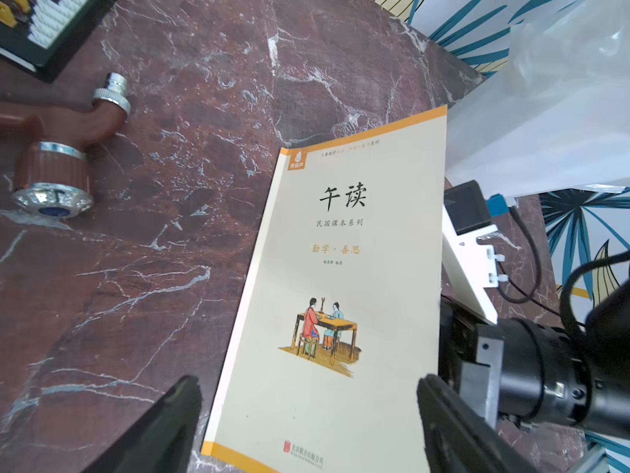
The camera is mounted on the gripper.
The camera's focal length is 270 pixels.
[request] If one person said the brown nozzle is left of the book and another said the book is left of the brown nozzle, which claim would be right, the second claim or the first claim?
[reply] The first claim.
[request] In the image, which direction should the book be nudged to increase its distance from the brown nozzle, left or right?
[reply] Right.
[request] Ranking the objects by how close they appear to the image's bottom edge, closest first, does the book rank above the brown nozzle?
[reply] Yes.
